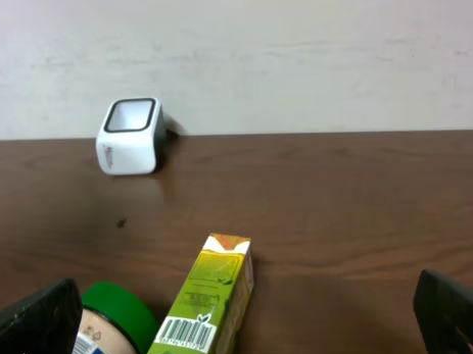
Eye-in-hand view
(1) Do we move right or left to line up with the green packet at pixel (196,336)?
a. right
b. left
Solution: b
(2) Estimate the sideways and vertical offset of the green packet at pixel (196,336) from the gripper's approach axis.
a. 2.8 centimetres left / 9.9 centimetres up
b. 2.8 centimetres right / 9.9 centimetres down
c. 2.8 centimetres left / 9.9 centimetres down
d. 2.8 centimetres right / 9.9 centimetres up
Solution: c
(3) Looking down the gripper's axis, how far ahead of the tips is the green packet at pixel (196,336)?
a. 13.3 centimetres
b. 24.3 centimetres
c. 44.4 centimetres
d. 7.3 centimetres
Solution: d
